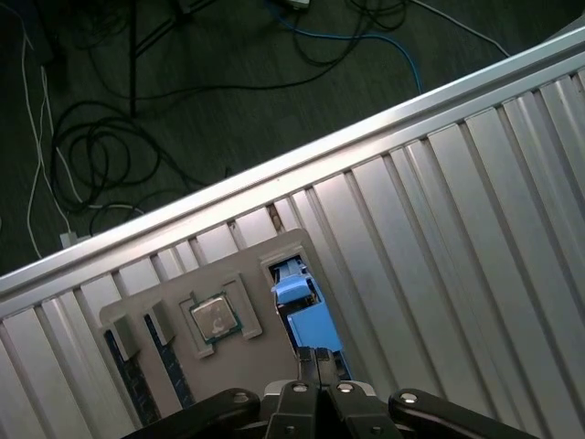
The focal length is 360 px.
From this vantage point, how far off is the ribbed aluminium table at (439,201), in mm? 345 mm.
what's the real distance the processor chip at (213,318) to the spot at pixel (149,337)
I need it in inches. 2.2 in.
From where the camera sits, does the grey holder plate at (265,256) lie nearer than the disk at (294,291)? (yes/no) No.
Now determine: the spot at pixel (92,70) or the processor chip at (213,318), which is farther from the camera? The spot at pixel (92,70).
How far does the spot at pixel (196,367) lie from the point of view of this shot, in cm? 33.6 cm.
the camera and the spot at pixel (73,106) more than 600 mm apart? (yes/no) Yes.
